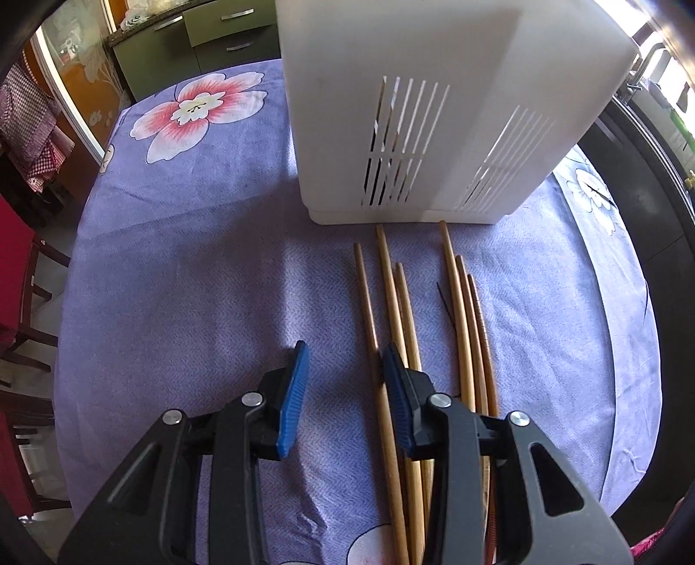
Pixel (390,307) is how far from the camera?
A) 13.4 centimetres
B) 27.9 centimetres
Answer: A
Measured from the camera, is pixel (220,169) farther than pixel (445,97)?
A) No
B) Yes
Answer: B
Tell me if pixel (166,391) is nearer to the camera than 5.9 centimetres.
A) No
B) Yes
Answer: A
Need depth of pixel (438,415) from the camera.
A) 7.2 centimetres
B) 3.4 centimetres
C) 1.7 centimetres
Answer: A
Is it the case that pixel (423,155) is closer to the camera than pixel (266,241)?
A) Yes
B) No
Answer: A
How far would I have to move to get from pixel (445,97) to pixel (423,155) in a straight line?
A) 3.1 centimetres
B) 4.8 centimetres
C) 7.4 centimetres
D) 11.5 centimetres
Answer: A
